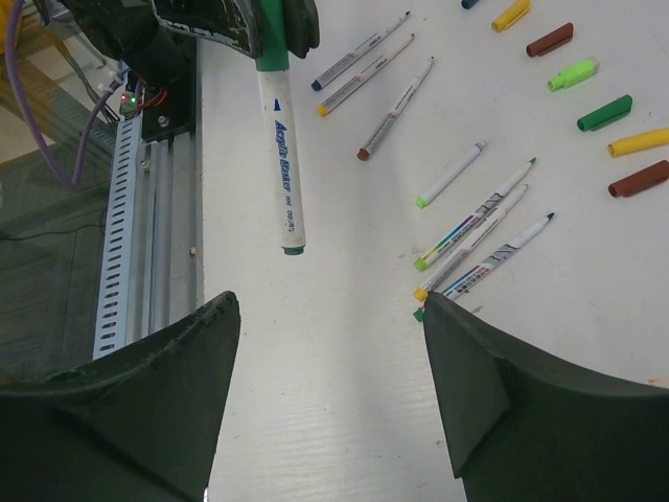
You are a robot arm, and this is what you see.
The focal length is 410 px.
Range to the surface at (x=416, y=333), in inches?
12.4 inches
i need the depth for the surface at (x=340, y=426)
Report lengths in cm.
30.7 centimeters
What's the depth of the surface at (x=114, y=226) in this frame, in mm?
457 millimeters
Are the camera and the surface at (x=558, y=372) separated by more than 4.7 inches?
no
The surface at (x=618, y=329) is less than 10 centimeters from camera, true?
no
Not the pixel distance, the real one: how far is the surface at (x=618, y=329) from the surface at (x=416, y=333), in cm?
13.8 centimeters
